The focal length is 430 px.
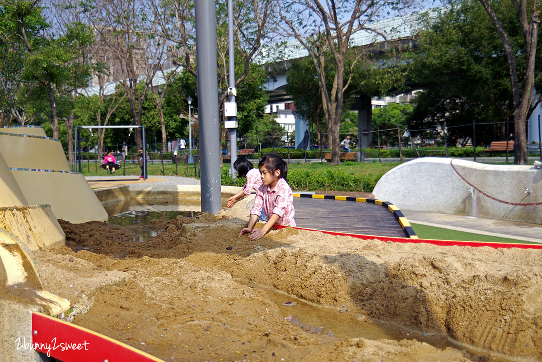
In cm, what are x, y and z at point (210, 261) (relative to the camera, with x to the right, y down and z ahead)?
(-64, 84, 448)

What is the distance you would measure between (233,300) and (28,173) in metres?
5.33

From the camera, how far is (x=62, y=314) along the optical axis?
2.57m

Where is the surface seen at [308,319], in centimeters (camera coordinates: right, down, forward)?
(29, 108, 330)

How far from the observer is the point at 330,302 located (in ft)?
11.7

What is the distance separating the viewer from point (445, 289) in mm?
3156

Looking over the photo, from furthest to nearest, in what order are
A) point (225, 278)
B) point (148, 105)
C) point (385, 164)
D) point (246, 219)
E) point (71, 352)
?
point (148, 105) > point (385, 164) > point (246, 219) > point (225, 278) > point (71, 352)

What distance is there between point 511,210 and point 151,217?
24.3 feet

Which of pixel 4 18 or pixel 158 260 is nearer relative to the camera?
pixel 158 260

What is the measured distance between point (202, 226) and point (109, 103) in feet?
133

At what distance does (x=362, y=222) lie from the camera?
6.70 metres

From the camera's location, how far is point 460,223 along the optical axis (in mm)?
8125

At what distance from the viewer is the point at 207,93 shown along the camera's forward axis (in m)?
7.21

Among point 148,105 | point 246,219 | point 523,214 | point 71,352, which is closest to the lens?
point 71,352

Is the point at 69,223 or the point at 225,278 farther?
the point at 69,223

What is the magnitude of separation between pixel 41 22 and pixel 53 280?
2053 centimetres

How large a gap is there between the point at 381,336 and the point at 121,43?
1049 inches

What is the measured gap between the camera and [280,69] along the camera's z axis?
37.2 m

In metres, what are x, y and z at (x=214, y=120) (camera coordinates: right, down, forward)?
(-0.97, -1.04, 7.30)

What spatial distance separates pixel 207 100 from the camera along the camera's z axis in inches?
284

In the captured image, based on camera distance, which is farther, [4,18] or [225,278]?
[4,18]

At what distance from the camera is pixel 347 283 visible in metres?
3.64

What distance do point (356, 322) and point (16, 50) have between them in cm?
2302
